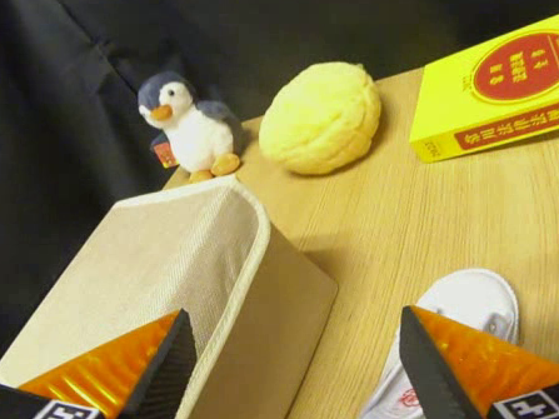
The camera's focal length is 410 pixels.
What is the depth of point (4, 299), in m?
0.819
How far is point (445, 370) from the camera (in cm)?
9.2
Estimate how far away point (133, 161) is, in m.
1.163
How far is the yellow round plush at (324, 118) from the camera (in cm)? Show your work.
True size ≈ 14.4 cm
Edge pixels: (263, 118), (378, 118)
Size in the image = 378 - 263 = 115 px
Distance = focal length · true size / size in the image = 410 · 14.4 / 115 = 51.3 cm
